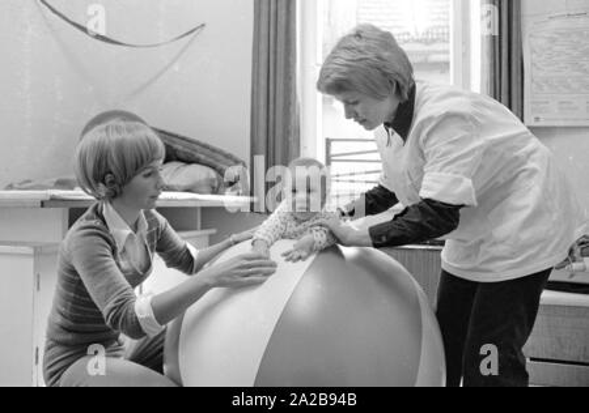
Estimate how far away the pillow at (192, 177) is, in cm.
274.0
